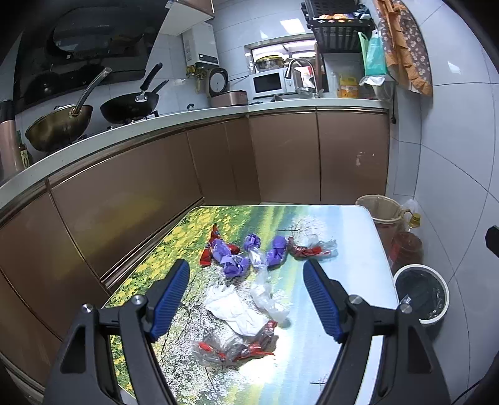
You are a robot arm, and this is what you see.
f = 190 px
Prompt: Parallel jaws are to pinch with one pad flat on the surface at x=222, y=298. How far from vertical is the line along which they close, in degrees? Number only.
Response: 14

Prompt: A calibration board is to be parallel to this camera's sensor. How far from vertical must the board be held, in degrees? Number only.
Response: 26

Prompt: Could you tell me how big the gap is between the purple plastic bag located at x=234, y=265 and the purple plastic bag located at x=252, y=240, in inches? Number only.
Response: 1.0

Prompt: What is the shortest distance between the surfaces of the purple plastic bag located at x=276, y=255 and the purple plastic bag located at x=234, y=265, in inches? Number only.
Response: 1.4

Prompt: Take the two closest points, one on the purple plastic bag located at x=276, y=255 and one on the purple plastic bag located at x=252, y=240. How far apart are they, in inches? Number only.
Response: 1.3

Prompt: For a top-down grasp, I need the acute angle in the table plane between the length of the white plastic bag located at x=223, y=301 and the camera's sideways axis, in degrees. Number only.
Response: 41

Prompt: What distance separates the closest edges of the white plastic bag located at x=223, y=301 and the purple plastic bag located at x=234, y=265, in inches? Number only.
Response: 1.1

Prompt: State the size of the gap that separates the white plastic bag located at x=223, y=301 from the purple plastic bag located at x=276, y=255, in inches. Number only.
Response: 3.3

